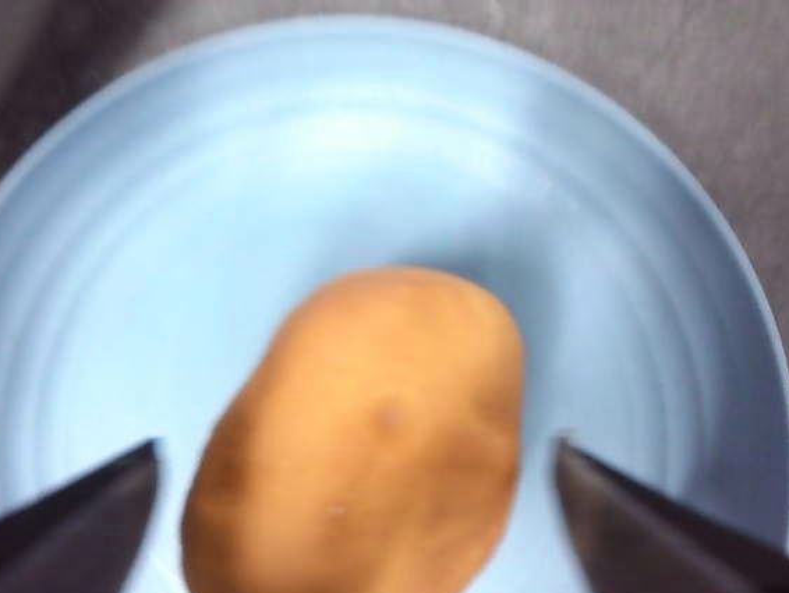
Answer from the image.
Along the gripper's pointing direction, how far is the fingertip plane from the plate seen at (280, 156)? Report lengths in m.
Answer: 0.056 m
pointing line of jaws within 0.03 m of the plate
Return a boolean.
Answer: False
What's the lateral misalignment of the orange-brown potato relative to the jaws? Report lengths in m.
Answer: Left by 0.001 m
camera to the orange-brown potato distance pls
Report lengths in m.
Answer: 0.105 m
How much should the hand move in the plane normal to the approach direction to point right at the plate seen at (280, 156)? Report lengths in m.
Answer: Left by 0.020 m, then up by 0.056 m
